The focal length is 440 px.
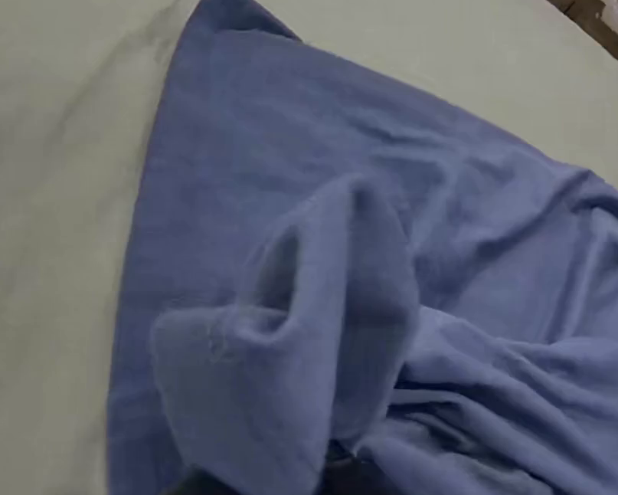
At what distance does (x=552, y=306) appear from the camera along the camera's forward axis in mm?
213

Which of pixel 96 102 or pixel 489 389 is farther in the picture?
pixel 96 102

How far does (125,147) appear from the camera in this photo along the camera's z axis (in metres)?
0.177

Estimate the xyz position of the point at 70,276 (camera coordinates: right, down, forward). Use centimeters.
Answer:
(-8.5, 1.0, 14.0)

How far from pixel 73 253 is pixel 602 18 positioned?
5.470 metres

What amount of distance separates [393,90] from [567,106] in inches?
13.52

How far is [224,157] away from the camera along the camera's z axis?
19.1 cm

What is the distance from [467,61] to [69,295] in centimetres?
39.6

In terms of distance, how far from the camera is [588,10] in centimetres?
387.3

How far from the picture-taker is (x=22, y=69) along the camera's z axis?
17.5 cm

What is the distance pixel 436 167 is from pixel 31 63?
222mm

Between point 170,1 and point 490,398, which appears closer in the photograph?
point 490,398

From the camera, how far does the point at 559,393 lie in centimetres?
17.1

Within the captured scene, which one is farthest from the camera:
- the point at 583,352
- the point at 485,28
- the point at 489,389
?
the point at 485,28

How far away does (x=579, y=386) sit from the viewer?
17.9 cm

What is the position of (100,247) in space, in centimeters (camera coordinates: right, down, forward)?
(-7.8, 0.0, 15.0)

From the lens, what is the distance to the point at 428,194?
8.57 inches

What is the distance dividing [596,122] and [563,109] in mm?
94

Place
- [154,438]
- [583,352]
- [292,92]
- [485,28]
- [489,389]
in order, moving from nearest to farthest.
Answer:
[154,438], [489,389], [583,352], [292,92], [485,28]

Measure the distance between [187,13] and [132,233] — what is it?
173 millimetres

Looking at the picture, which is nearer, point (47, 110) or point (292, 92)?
point (47, 110)

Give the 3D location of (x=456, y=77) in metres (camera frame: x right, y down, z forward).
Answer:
(0.129, -0.148, 0.349)

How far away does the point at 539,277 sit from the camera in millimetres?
220
